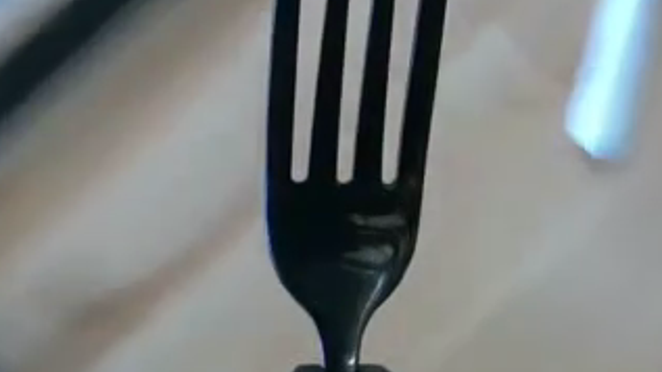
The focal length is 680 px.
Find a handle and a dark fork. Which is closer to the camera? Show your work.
Handle: pixel (615, 67), depth ≈ 26.1 cm
Dark fork: pixel (341, 222), depth ≈ 10.4 cm
Comparison: 10.4 < 26.1
Closer to the camera: dark fork
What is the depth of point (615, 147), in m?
0.263
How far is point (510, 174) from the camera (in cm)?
26.6
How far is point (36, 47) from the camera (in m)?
0.265
